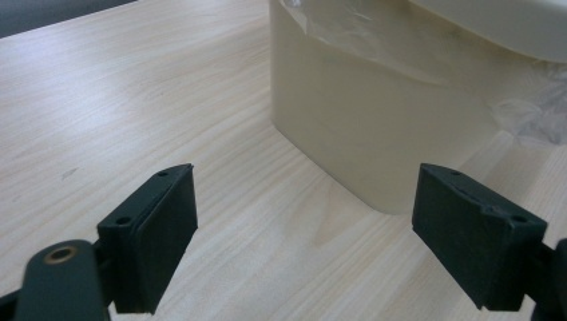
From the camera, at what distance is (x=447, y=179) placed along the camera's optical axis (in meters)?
0.083

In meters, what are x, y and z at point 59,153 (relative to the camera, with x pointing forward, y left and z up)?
(0.213, 0.165, 0.005)

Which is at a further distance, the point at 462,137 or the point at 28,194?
the point at 28,194

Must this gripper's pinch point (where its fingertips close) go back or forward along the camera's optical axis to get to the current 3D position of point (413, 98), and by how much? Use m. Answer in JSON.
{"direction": "forward", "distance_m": 0.018}

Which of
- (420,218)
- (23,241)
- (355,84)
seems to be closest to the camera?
(420,218)

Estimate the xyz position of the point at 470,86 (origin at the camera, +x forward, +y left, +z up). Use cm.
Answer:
(10.9, -7.2, 2.8)

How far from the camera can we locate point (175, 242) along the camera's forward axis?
0.264 feet

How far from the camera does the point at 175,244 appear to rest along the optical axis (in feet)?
0.264

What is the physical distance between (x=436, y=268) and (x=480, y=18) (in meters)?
0.152

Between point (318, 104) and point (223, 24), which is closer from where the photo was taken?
point (318, 104)

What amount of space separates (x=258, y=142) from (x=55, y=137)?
0.156m

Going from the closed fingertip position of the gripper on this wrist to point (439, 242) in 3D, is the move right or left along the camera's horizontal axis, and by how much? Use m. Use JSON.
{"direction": "right", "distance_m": 0.035}

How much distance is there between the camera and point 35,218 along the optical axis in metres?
0.182

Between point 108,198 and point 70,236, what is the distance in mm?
30

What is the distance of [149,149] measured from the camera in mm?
221

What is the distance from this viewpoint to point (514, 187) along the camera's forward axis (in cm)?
22.8

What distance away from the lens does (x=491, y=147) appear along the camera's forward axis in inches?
9.89

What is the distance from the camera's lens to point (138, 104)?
9.75 inches

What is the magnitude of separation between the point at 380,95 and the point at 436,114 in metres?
0.027

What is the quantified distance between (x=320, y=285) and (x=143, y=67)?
0.250 m

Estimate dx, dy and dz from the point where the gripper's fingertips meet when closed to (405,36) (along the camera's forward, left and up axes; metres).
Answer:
(0.001, -0.038, 0.055)

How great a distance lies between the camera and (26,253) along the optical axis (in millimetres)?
169

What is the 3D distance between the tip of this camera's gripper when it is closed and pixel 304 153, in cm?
11.7

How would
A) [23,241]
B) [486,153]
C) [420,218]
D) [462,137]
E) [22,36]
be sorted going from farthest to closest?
[22,36], [486,153], [23,241], [462,137], [420,218]

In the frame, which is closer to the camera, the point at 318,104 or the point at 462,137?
the point at 462,137

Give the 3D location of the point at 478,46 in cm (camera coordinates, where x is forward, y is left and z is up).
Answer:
(9.8, -6.7, 3.9)

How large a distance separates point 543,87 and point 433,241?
6.8 centimetres
